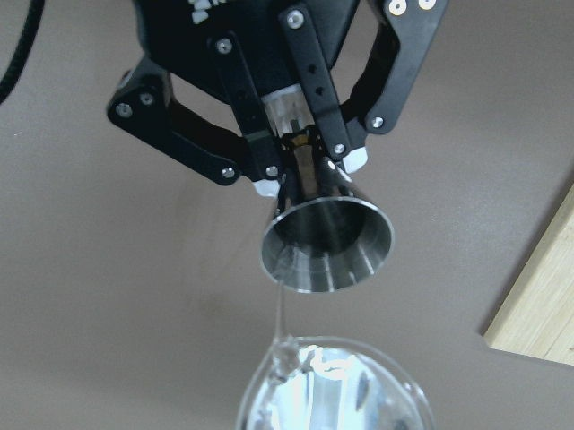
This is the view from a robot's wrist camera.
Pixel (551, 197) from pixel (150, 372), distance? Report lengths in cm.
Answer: About 45.3 centimeters.
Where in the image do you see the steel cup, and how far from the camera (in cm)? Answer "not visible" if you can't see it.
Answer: (326, 245), 16.6 centimeters
